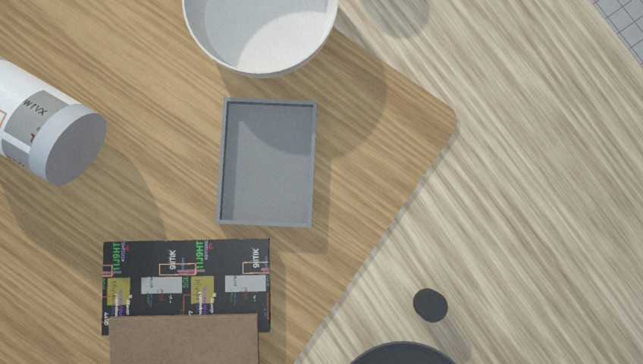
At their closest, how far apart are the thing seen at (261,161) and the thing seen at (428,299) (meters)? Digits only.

0.106

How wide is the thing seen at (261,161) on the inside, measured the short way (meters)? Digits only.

0.074

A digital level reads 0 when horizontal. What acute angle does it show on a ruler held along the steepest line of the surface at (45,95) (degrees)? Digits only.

51

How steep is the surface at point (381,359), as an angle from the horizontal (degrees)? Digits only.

42

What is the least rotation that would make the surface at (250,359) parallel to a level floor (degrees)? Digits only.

9

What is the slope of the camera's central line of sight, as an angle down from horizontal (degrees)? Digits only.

85

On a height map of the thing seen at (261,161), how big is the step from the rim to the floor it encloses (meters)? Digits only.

0.009

